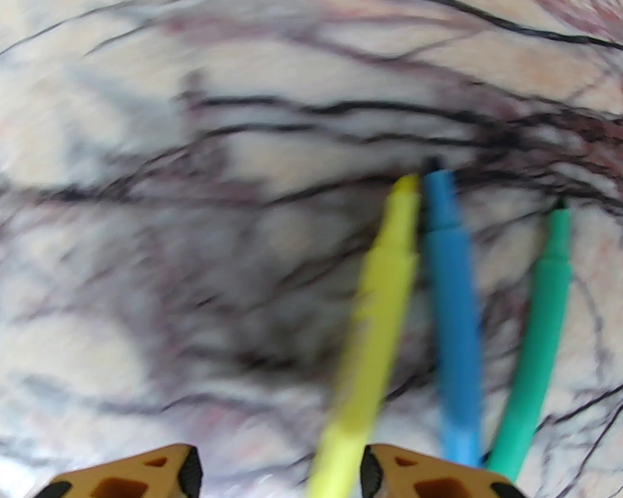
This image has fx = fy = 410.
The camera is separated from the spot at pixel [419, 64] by 5.5 in.
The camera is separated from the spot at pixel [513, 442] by 4.7 in.
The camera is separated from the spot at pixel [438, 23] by 5.6 in.
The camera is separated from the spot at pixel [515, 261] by 5.4 in.
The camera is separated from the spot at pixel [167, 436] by 5.1 in.
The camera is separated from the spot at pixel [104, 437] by 5.1 in.
